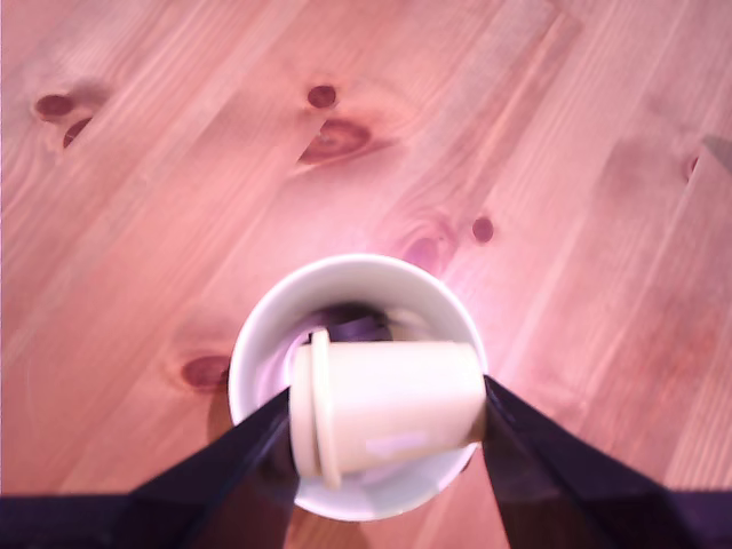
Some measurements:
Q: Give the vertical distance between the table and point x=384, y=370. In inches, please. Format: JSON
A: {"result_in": 5.3}
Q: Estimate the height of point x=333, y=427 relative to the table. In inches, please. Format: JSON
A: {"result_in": 5.3}
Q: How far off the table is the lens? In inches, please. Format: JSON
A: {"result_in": 9.5}
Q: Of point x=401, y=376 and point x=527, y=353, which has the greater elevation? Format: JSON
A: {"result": "point x=401, y=376"}
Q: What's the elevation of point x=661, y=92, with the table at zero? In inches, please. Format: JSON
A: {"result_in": 0.0}
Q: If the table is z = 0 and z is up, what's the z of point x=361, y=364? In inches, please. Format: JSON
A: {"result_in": 5.2}
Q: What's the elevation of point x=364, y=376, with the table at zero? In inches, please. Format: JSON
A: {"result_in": 5.3}
